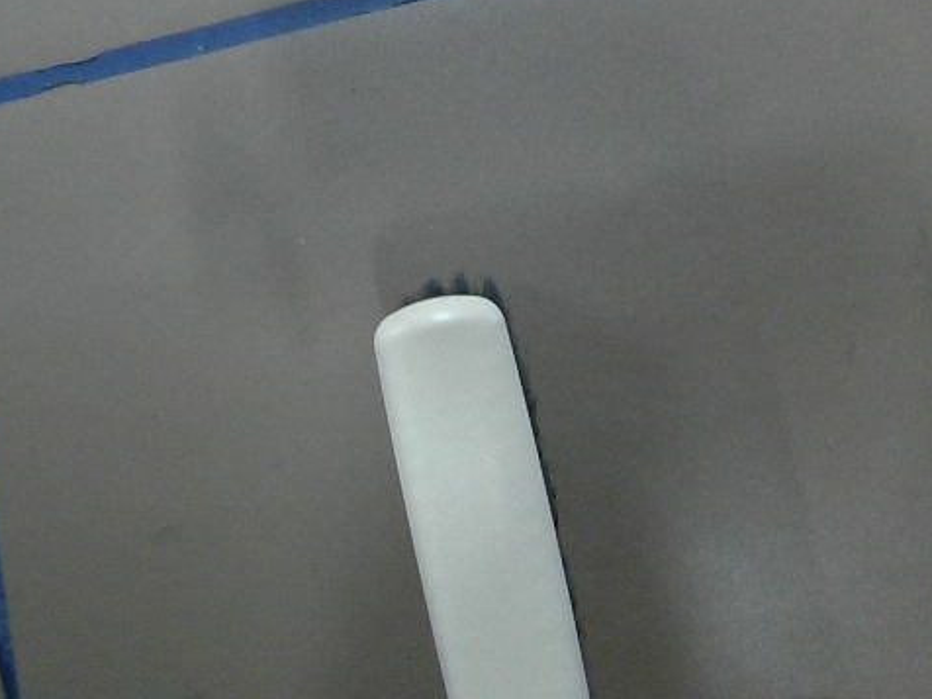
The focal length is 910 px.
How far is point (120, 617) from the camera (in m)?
0.326
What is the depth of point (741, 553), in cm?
29.5
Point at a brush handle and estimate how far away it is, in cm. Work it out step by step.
Position in the image: (470, 478)
Edge pixels: (410, 519), (546, 490)
Size in the image = √((546 - 410)² + (519 - 490)²) = 139 px
Physical size ≈ 4.0 cm
Distance = focal length · physical size / size in the image = 910 · 4.0 / 139 = 26.2 cm
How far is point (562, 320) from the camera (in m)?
0.308
